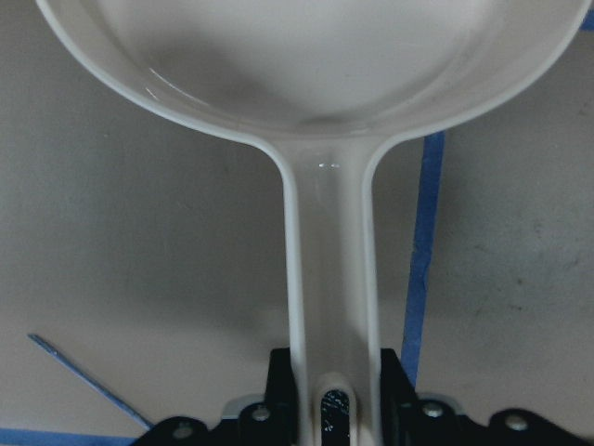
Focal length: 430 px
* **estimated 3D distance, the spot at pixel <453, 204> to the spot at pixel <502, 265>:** 0.04 m
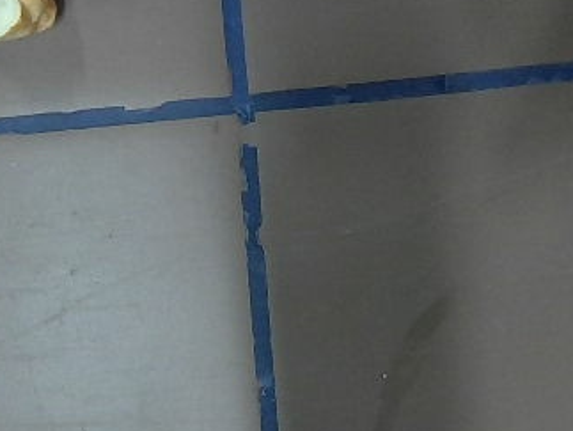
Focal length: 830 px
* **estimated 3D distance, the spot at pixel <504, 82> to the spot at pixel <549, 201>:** 0.07 m
